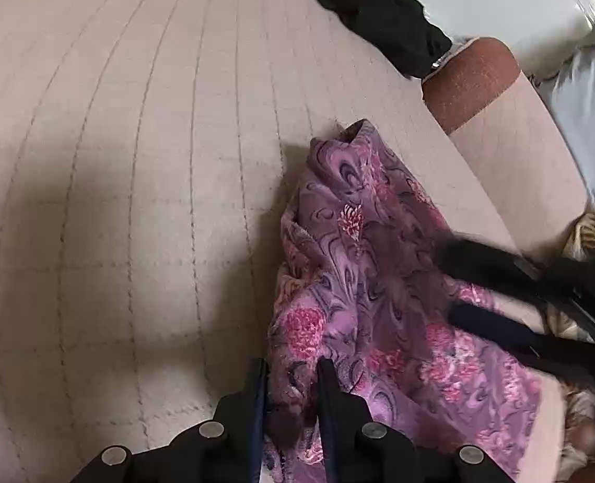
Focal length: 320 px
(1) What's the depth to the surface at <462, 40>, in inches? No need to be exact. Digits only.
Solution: 24
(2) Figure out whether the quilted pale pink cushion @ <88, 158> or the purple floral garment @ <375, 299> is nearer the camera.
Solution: quilted pale pink cushion
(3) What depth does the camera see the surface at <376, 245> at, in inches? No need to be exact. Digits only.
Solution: 8
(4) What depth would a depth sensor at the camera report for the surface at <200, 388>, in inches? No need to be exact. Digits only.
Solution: 5
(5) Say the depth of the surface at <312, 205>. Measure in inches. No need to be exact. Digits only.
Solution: 6
